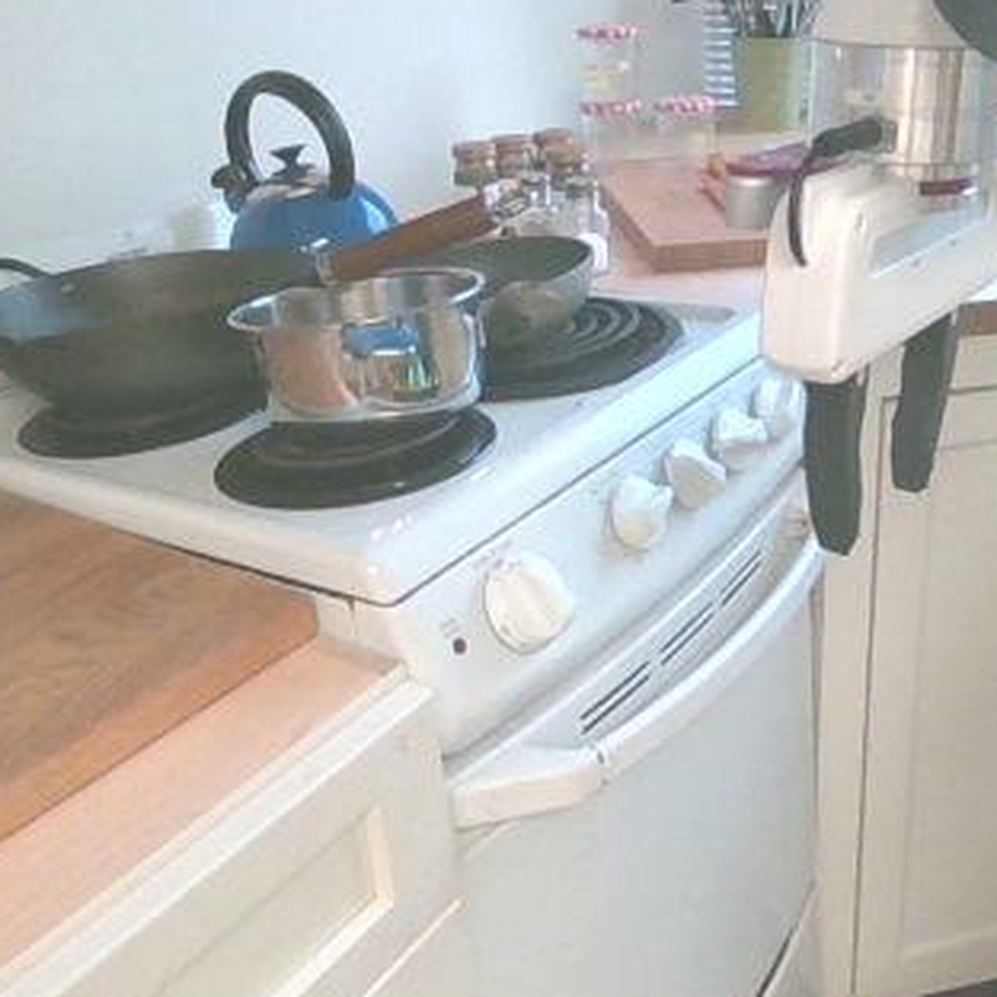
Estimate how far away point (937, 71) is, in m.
0.507
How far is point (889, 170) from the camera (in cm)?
51.9
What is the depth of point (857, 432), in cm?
55.9
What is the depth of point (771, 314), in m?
0.511
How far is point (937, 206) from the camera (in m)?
0.568
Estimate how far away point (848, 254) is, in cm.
49.5
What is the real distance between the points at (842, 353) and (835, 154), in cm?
7.9
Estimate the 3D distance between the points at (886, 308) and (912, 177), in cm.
5.6
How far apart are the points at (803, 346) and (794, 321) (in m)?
0.011
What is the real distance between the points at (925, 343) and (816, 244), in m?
0.156
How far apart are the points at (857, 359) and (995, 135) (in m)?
0.110
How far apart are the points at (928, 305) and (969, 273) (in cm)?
5.0
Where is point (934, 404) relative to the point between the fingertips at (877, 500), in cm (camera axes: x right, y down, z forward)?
3.1, -4.8, 1.0
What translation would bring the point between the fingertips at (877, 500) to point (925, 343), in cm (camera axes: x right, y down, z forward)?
2.4, -7.8, 0.3
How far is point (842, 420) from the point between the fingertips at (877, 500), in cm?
8.6
